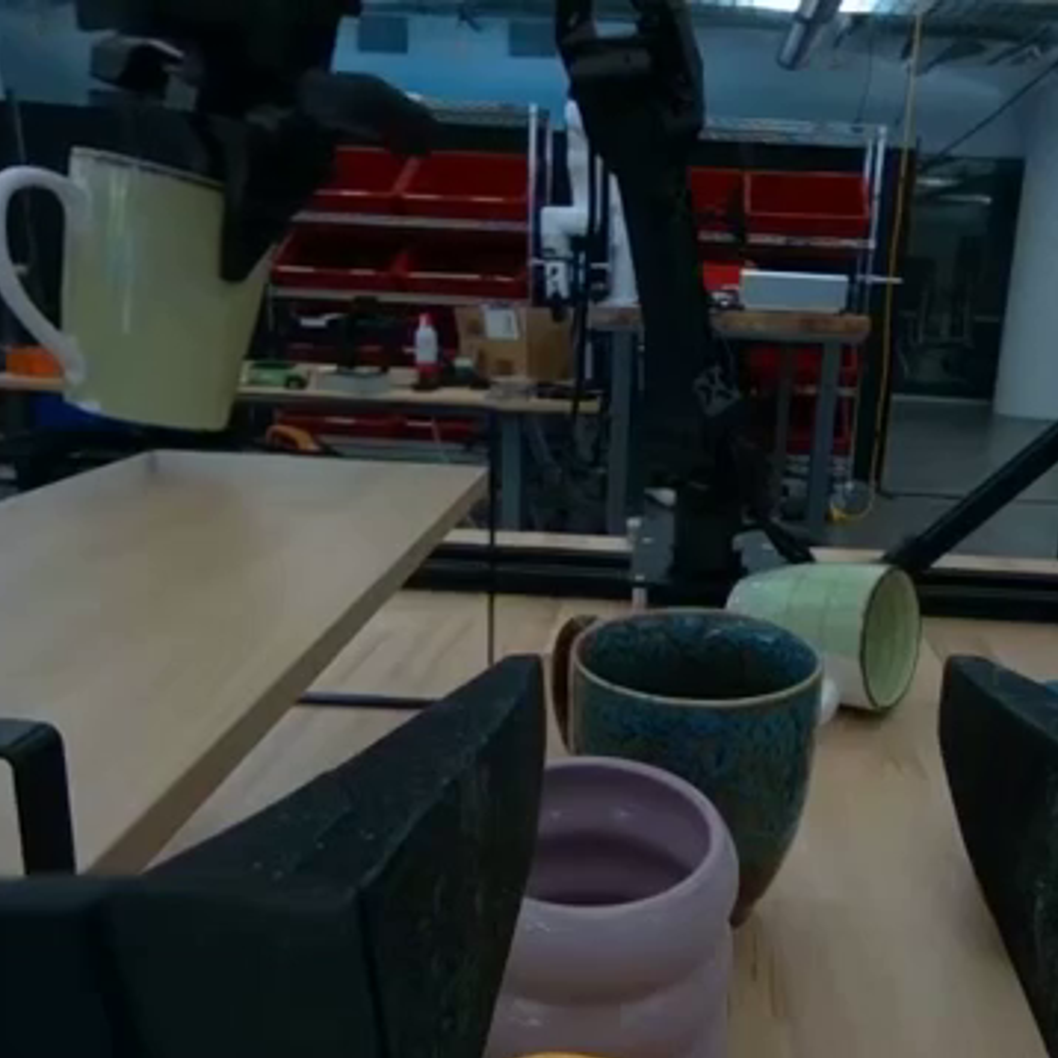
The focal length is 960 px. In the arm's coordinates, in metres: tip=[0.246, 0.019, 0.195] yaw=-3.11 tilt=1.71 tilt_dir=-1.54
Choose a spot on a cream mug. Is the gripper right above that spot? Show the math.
Cream mug: at (161, 282)
Spot straight below the gripper: below the picture
Error right in the picture ≈ -0.256 m
Error up in the picture ≈ 0.361 m
Picture right, in the arm's axes = (cos(yaw), sin(yaw)) = (cos(-3.11), sin(-3.11)) = (-1.000, -0.032)
Picture up, in the arm's axes = (-sin(yaw), cos(yaw)) = (0.032, -1.000)
Move = error right × picture right + error up × picture up = -0.256 × (-1.000, -0.032) + 0.361 × (0.032, -1.000) = (0.268, -0.353) m
New position = tip + move = (0.246, 0.019) + (0.268, -0.353) = (0.514, -0.334) m
Length of the move = √(0.268² + (-0.353)²) = 0.443 m
Lined up (within 0.02 m)? 0.443 ≥ 0.02, so no
